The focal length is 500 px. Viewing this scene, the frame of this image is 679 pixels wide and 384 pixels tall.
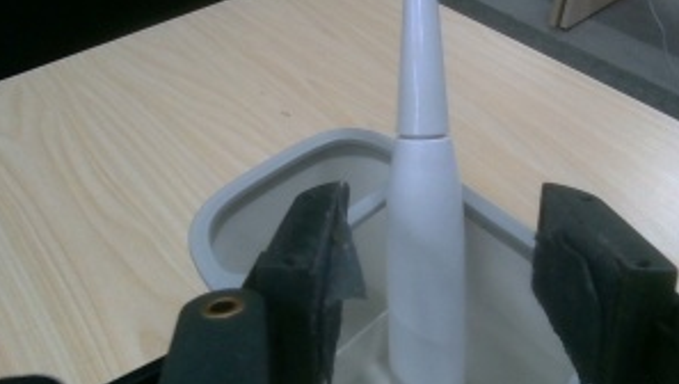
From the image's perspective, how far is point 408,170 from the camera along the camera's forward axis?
5.38 inches

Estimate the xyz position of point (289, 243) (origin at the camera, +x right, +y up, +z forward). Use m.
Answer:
(-0.008, -0.008, 0.081)

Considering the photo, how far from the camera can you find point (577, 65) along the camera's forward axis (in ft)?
5.044

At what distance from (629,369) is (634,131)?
0.310 metres

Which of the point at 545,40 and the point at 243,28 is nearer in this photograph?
the point at 243,28

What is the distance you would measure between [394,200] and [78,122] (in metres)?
0.303

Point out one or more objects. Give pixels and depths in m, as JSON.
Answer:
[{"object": "white electric toothbrush", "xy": [424, 245], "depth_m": 0.139}, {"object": "white container", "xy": [257, 188], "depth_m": 0.163}]

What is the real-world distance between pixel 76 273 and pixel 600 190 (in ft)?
0.996

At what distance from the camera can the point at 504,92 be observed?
0.361m

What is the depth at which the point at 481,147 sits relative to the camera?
0.324 meters

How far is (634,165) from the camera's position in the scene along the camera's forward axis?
0.994 ft

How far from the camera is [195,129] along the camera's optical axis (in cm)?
35.4

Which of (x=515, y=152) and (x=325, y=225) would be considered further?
(x=515, y=152)

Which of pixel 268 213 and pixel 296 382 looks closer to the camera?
pixel 296 382

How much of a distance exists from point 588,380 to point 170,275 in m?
0.237

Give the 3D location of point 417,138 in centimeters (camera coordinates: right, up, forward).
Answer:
(2.2, 1.5, 13.5)

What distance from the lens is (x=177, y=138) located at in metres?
0.349

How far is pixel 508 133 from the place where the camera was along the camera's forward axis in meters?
0.331
